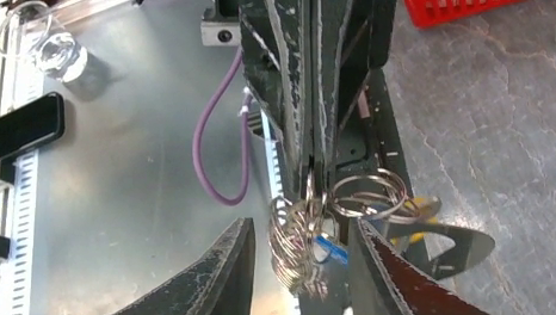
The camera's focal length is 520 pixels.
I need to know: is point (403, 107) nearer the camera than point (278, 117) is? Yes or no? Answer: No
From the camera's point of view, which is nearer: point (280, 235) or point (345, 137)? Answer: Point (280, 235)
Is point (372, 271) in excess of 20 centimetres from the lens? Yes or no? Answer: No
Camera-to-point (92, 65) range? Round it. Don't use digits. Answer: Seventy-seven centimetres
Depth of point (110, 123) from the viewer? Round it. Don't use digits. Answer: Seventy-two centimetres
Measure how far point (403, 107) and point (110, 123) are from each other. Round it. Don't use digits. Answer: Forty centimetres
